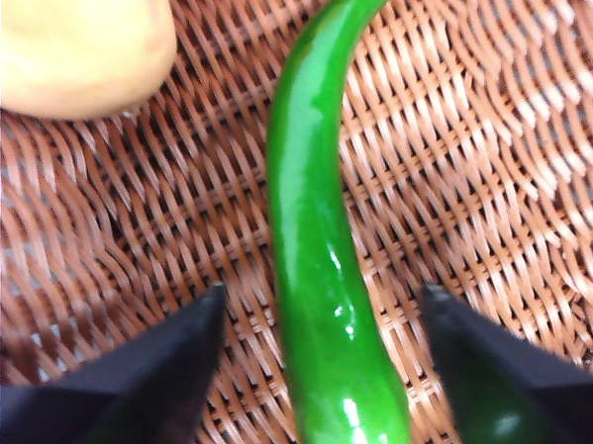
alignment move for the green pepper at x=318, y=256 (cm)? Answer in a sentence. Answer: Lining up the fingers on the green pepper at x=318, y=256 means moving them 0.2 centimetres to the left and 1.6 centimetres up.
How far is the green pepper at x=318, y=256 from where the picture was taken (cm)? Answer in a sentence. Answer: Seen from the camera, the green pepper at x=318, y=256 lies at a depth of 12.3 centimetres.
